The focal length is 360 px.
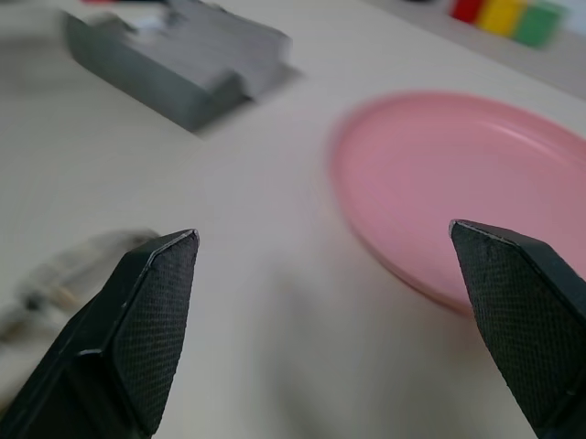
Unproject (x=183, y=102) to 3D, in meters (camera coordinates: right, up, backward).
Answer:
(-0.071, 0.078, -0.242)

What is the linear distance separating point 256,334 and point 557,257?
0.379 feet

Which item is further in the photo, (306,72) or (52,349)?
(306,72)

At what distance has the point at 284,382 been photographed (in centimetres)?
14.2

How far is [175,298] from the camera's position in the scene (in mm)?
82

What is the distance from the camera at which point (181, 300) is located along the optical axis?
0.086m

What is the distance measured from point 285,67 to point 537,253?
29.6 centimetres

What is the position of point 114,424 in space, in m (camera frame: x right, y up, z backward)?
(-0.029, -0.035, -0.060)

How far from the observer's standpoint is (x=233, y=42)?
314 millimetres

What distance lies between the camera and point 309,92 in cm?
29.9

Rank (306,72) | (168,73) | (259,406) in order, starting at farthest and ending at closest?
(306,72), (168,73), (259,406)

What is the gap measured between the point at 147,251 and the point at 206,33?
0.308m

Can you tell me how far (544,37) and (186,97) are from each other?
0.448 metres

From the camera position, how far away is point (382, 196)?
0.215 m

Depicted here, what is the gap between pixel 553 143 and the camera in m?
0.257

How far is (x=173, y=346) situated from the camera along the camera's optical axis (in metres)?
0.080

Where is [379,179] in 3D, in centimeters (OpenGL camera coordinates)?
(5.7, 2.4, -22.6)

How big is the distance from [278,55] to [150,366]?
273 mm

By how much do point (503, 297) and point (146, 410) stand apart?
0.247ft

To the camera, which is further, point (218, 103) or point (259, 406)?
point (218, 103)

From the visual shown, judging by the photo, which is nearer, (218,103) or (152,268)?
(152,268)

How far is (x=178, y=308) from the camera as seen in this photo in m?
0.083

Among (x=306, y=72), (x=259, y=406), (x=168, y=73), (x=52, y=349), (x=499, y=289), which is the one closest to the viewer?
(x=52, y=349)
